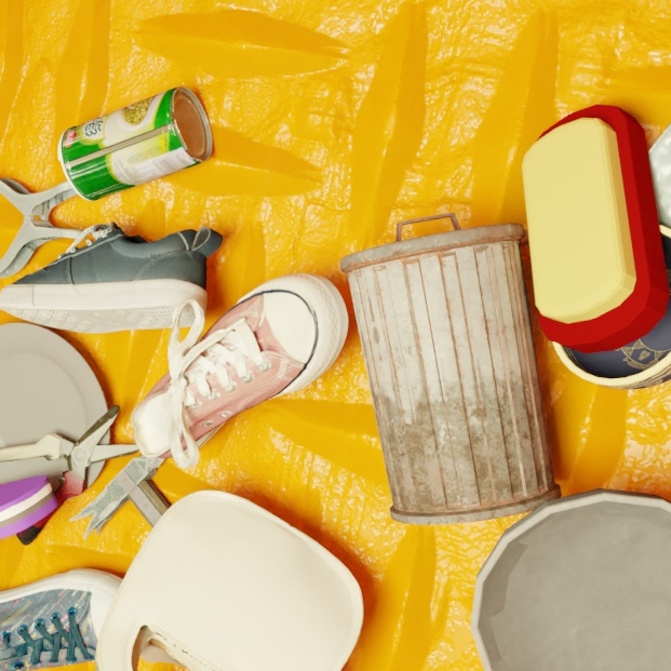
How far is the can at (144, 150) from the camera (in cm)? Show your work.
Opposite edges: (64, 172), (207, 117)
Actual size across the view ≈ 13.3 cm
Size in the image = √((207 − 64)² + (172 − 117)²) = 153 px
Focal length ≈ 990 px
Depth = focal length × actual size ÷ size in the image = 990 × 13.3 ÷ 153 = 86.1 cm
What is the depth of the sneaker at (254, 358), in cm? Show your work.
Opposite edges: (133, 432), (336, 288)
Actual size across the view ≈ 19.7 cm
Size in the image = √((336 − 133)² + (432 − 288)²) = 249 px
Depth = focal length × actual size ÷ size in the image = 990 × 19.7 ÷ 249 = 78.3 cm
